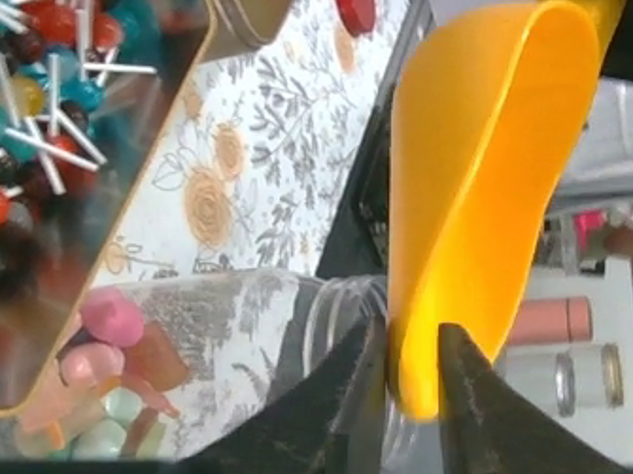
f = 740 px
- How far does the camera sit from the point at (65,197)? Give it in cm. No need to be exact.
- 26cm
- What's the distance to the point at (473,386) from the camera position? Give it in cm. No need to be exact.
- 10cm
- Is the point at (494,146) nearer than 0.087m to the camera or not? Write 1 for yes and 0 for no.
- 0
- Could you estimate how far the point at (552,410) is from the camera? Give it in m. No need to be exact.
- 0.93m
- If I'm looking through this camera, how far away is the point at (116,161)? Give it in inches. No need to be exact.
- 11in
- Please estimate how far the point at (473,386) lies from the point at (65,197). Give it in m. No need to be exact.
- 0.20m
